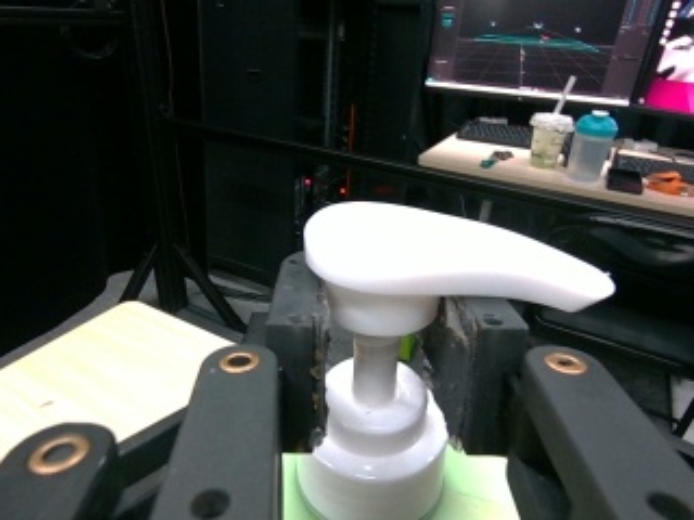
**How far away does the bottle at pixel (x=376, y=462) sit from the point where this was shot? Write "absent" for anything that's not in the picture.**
approximately 0.10 meters

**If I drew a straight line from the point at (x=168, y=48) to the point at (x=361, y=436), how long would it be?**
approximately 1.59 meters

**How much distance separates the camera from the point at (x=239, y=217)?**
approximately 1.82 meters

